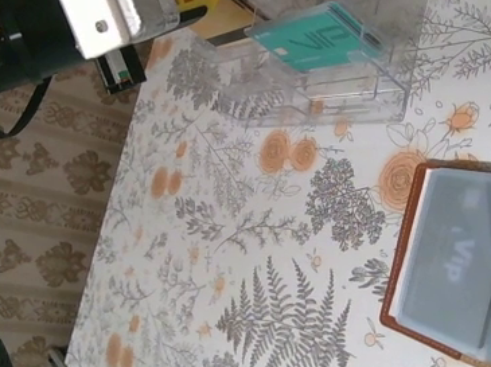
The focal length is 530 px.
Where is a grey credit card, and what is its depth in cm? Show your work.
Position in the image: (467, 214)
Endpoints: (435, 337), (477, 172)
Apparent size = sqrt((477 - 435)**2 + (337 - 172)**2) = 170 px
True size ~ 9.4 cm
Distance from the camera = focal length * true size / apparent size = 530 * 9.4 / 170 = 29.3 cm
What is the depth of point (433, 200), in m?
0.310
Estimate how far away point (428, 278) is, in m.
0.298
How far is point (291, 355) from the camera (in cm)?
38.4
